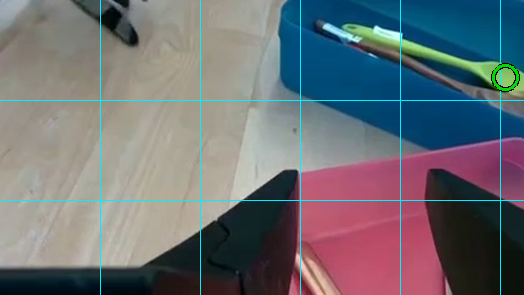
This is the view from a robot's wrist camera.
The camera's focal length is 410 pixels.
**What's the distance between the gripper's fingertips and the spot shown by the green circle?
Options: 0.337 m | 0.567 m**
0.337 m

